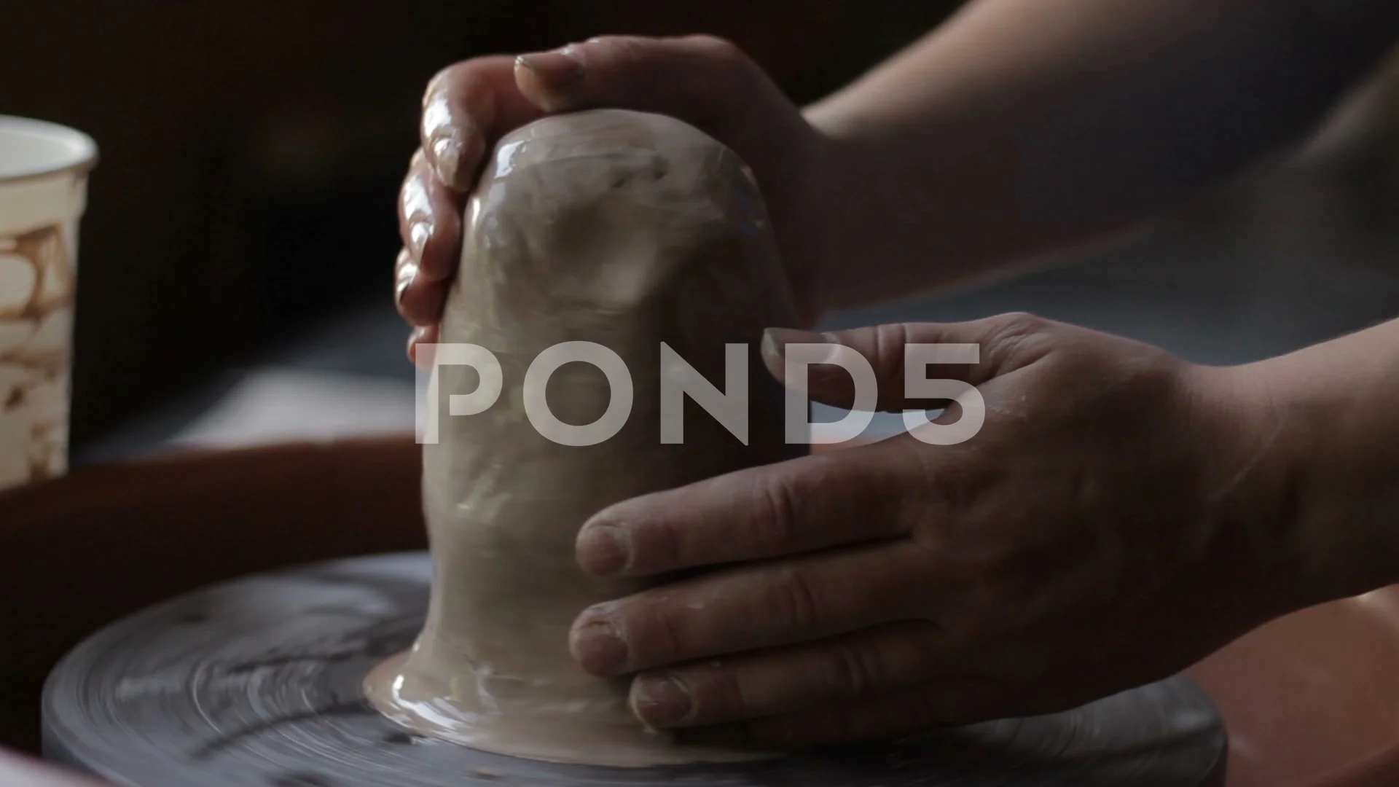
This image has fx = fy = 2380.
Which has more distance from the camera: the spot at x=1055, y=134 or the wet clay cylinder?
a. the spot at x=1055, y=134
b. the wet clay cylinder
a.
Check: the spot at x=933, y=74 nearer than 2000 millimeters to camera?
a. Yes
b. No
a.
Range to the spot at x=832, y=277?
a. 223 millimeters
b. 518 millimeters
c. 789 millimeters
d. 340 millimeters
c.
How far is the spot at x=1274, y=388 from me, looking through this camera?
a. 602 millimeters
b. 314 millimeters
a.
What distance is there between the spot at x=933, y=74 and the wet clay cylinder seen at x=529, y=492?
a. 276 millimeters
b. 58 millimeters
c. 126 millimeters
a.
